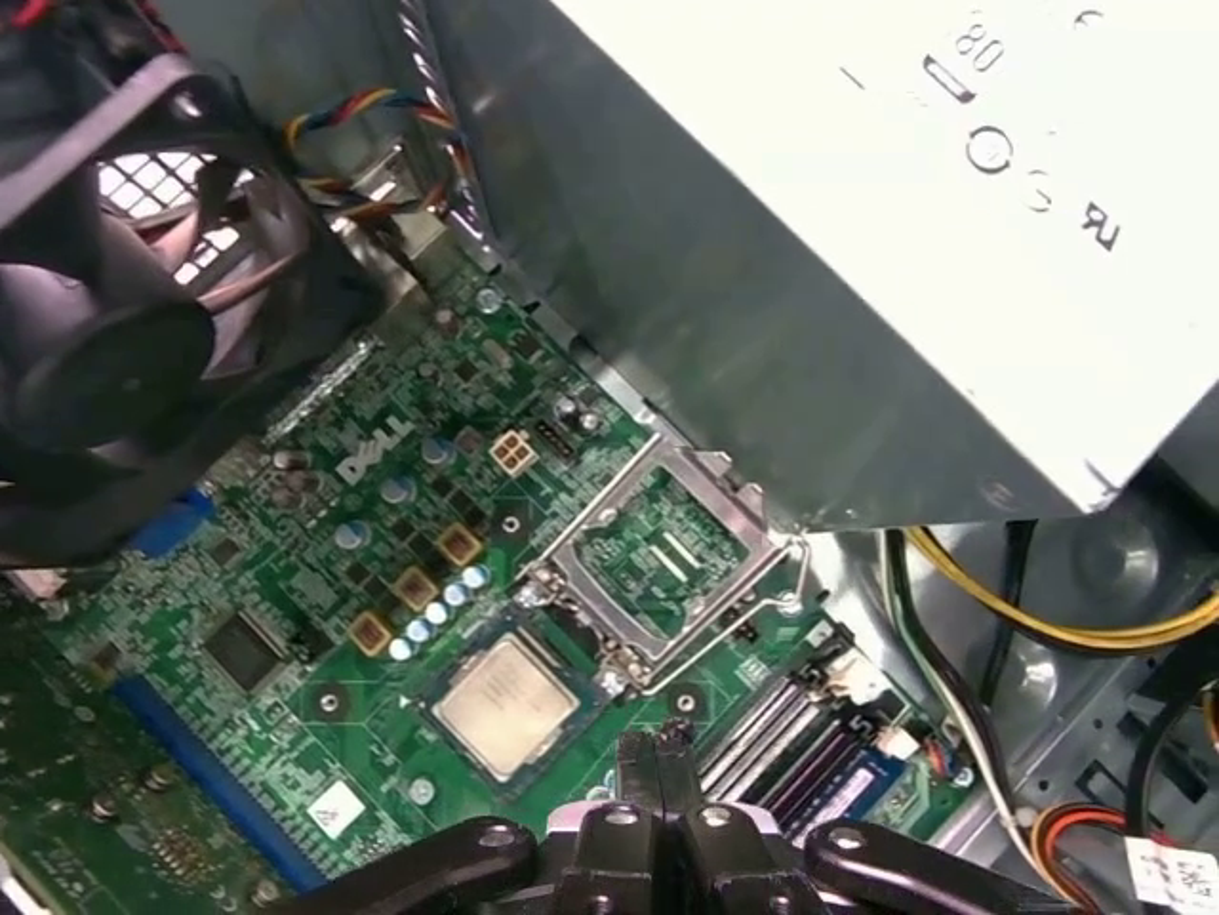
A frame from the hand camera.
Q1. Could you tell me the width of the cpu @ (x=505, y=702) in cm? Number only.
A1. 3.4

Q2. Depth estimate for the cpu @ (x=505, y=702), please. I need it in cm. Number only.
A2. 21.9

